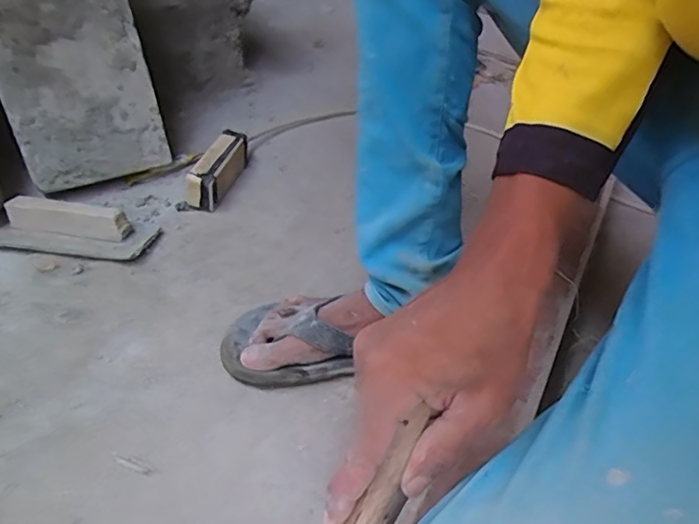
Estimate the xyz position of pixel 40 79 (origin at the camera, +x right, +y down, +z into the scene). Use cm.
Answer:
(-41.5, -24.5, 71.2)

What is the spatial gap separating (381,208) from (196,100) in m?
0.649

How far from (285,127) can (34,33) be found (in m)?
0.429

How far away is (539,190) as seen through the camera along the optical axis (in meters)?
0.297

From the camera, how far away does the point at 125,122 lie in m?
0.775

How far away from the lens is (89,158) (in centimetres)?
75.8

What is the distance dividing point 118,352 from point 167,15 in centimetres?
64.8

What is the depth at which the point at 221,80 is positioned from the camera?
41.98 inches

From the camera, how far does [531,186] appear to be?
29.8 cm

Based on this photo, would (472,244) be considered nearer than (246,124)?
Yes

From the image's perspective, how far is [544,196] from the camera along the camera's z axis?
0.971 ft

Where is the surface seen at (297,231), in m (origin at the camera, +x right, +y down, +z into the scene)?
(-0.073, -0.043, 0.762)

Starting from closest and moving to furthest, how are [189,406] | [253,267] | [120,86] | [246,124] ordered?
1. [189,406]
2. [253,267]
3. [120,86]
4. [246,124]

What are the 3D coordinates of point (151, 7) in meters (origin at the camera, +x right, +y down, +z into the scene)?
(-0.336, -0.432, 0.907)

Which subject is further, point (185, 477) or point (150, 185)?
point (150, 185)

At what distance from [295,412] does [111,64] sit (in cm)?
55.7

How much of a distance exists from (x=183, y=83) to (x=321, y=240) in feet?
1.597

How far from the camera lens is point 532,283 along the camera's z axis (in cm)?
28.5

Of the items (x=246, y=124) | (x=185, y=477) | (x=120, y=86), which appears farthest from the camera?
(x=246, y=124)

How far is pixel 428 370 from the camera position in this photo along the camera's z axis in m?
0.267

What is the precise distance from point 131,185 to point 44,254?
0.174 m

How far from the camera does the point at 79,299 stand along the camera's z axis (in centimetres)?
62.5
